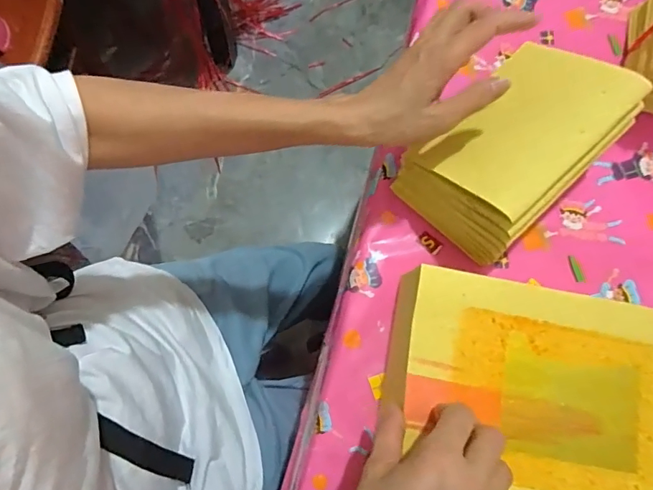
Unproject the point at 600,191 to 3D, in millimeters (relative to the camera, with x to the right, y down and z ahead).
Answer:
(265, -52, 473)

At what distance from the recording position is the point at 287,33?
1.31 meters

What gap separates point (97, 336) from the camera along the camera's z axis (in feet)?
1.45

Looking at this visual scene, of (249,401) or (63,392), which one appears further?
(249,401)

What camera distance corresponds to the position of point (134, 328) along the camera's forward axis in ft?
1.62

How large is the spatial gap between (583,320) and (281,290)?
0.40 meters

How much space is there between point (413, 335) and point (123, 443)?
0.28 m

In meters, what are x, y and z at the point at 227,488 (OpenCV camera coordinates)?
(-0.110, 0.272, 0.498)

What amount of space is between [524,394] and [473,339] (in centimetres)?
5.5

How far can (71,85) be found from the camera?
30.8 cm

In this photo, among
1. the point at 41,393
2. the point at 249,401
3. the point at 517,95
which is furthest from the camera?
the point at 249,401

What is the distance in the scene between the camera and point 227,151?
0.36 metres

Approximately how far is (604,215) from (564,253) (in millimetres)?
56

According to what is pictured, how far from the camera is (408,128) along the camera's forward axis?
1.152 feet

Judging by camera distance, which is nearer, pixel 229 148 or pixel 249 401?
pixel 229 148

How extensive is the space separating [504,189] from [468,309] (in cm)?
9.8

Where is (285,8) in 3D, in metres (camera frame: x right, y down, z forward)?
(-0.123, -0.684, 1.350)

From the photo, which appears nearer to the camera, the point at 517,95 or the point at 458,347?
the point at 458,347

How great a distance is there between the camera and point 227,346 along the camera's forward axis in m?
0.59

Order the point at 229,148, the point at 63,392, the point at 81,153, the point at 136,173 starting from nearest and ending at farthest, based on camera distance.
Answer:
the point at 63,392 < the point at 81,153 < the point at 229,148 < the point at 136,173

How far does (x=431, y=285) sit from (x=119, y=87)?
0.911 feet

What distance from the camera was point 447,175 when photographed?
39.4cm

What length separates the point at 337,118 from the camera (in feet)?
1.16
